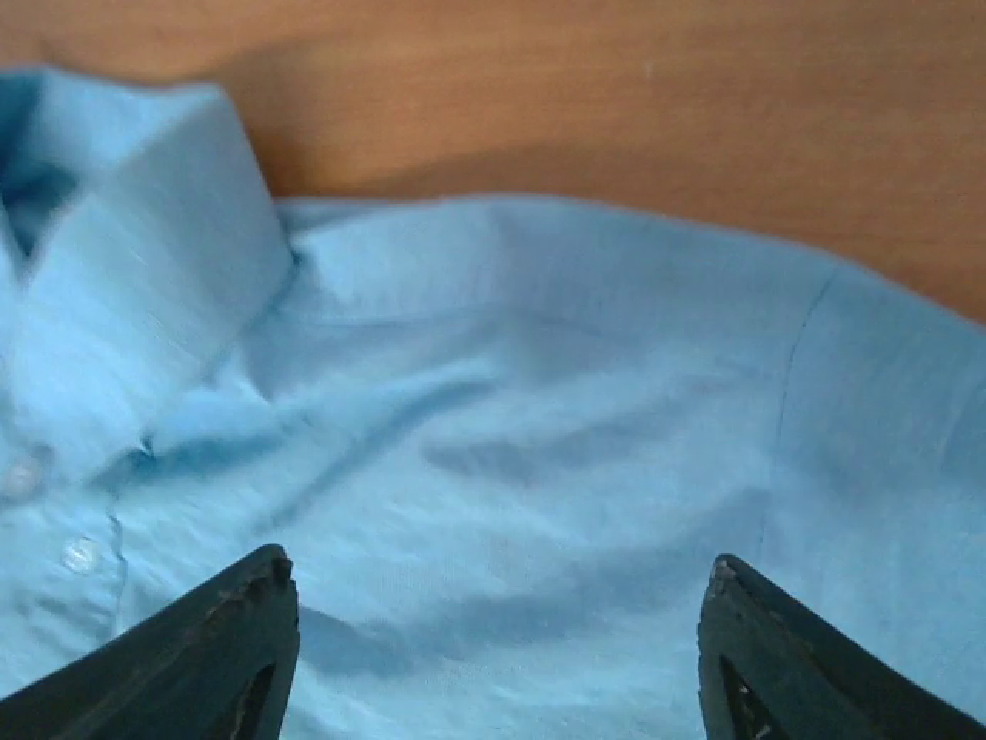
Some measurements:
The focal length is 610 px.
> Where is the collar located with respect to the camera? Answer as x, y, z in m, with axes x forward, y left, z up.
0.143, 0.083, 0.029
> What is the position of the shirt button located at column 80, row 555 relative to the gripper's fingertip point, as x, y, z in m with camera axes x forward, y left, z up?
0.109, 0.143, -0.032
